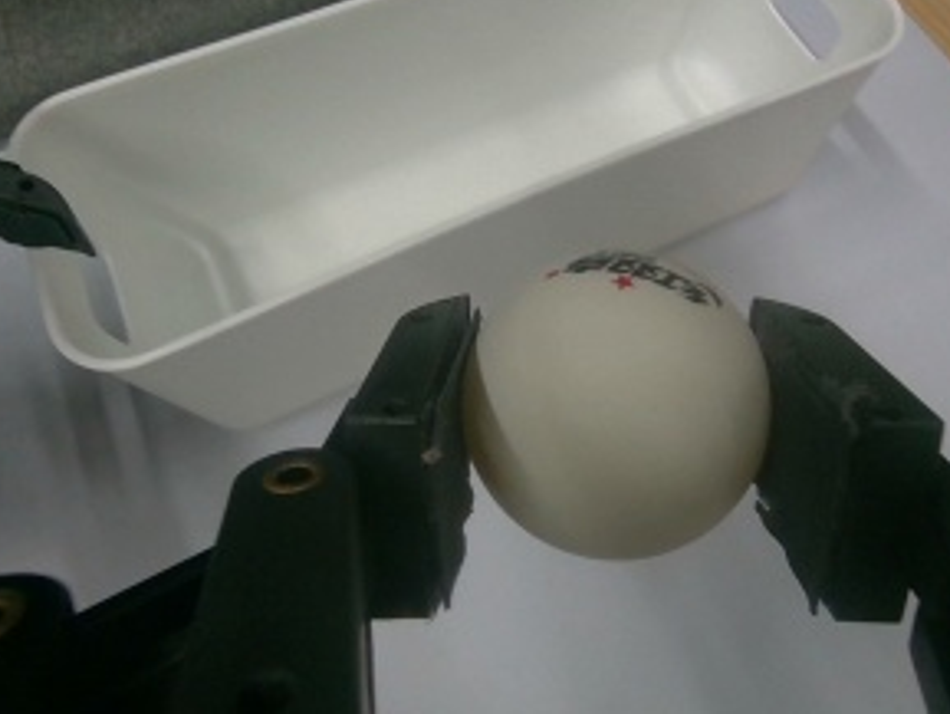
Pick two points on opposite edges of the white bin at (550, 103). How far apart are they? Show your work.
True span ≈ 27.3 cm
Edges: (45, 297), (900, 12)
Span in pixels = √((900 − 45)² + (297 − 12)²) = 901 px
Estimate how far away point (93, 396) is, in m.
0.280
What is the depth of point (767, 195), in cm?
30.1
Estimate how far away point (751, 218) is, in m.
0.311
